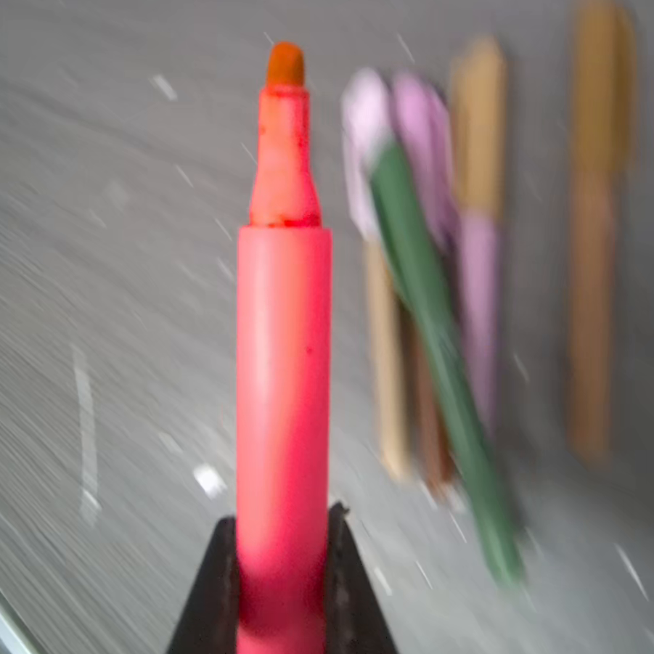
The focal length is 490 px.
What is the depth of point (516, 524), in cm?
16.0
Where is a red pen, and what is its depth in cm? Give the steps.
Location: (283, 242)
Opposite edges: (237, 367), (328, 369)
Span in the image = √((328 - 237)² + (369 - 367)²) = 91 px
Physical span ≈ 1.3 cm
Distance from the camera = focal length × physical span / span in the image = 490 × 1.3 / 91 = 7.0 cm
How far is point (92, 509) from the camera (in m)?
0.236
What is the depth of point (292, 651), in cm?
6.4
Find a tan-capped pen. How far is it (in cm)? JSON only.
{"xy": [602, 81], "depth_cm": 15.6}
